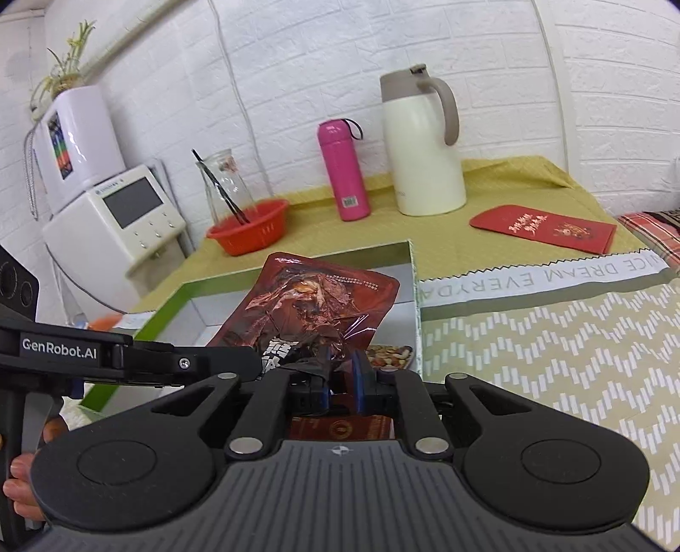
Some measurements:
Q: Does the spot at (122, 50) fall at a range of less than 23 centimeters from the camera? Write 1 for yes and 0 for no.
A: 0
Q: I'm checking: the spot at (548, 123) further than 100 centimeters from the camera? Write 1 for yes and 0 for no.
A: 0
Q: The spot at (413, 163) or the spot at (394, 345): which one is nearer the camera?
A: spot at (394, 345)
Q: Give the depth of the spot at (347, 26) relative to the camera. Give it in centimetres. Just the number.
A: 48
